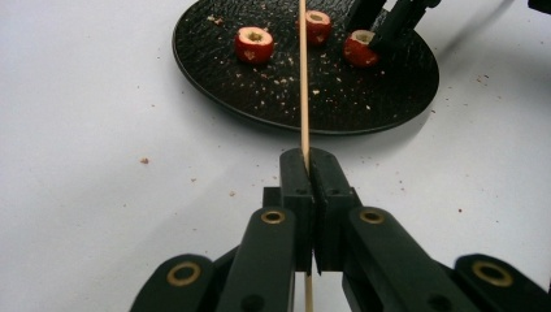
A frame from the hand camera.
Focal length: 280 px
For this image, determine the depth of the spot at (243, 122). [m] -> 0.193 meters.
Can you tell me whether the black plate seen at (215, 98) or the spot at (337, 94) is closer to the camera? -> The black plate seen at (215, 98).
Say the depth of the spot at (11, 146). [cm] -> 16.4 centimeters.
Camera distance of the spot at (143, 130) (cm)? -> 18.1 centimeters.
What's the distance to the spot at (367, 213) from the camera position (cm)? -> 7.1 centimeters.
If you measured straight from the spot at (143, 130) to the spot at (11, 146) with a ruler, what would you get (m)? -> 0.073 meters.
